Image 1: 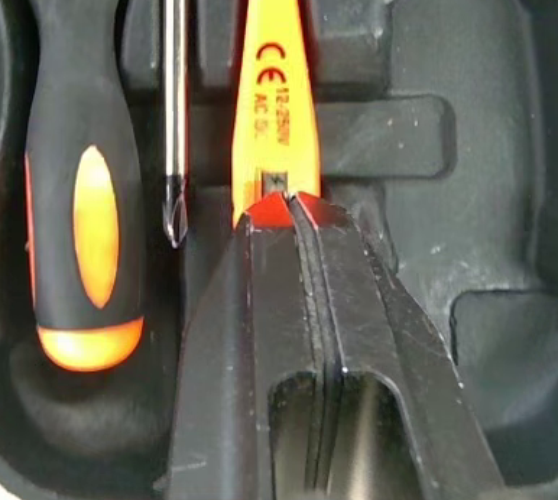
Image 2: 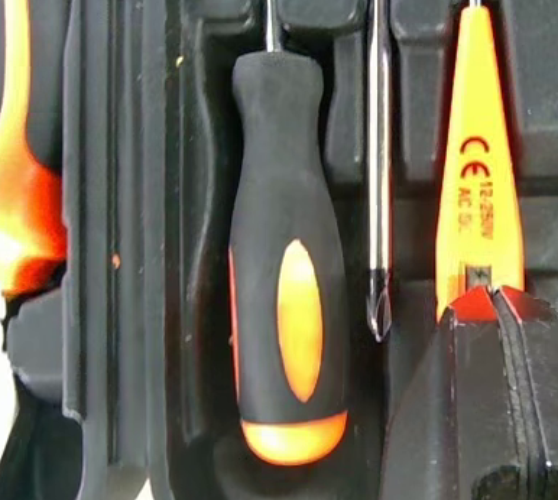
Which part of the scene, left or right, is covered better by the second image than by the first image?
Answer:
Left.
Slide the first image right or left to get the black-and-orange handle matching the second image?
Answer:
Right.
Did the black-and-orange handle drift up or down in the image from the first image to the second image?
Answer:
Down.
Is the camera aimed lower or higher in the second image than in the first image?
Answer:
Higher.
